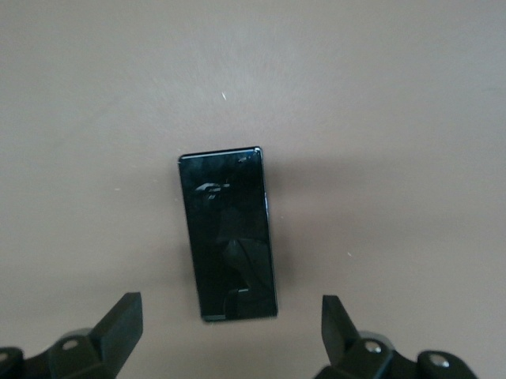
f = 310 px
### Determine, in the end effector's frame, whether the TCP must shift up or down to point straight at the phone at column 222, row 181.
up

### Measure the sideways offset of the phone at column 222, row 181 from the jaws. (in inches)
left by 0.6 in

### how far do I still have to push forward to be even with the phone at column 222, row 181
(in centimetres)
10.0 cm

